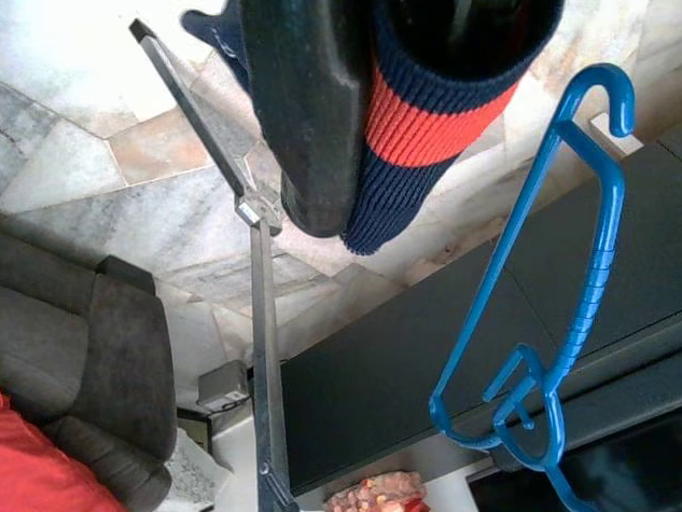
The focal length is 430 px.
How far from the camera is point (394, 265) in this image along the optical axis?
1220 mm

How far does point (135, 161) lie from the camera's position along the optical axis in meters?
0.82

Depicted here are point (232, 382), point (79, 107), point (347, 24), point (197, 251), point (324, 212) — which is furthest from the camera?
point (232, 382)

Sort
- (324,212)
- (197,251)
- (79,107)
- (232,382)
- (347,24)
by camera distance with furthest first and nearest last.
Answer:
1. (232,382)
2. (197,251)
3. (79,107)
4. (324,212)
5. (347,24)

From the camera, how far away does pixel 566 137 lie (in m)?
0.19

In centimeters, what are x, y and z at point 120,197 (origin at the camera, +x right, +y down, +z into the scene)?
(-44.6, -11.8, 86.5)

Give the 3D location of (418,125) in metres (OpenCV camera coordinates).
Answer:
(0.011, -0.019, 0.062)

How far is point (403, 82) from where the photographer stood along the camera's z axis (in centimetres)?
6.0

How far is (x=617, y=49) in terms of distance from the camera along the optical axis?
0.87 meters

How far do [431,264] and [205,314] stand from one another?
651 millimetres

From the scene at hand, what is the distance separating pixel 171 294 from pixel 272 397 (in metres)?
0.78

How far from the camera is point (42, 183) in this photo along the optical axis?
0.81 metres

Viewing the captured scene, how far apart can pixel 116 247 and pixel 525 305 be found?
862 mm

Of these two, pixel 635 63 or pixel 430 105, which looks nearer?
pixel 430 105

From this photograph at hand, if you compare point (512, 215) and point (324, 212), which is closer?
point (324, 212)

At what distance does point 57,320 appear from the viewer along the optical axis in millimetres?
719

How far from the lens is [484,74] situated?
62mm

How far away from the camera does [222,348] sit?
4.354ft

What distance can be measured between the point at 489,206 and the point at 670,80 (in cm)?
46.7

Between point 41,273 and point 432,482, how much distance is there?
1022 mm

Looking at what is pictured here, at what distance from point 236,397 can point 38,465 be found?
0.78 meters

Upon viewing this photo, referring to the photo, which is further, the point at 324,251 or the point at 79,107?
the point at 324,251

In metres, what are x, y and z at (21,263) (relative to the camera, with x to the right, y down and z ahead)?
(-0.568, 0.013, 0.757)
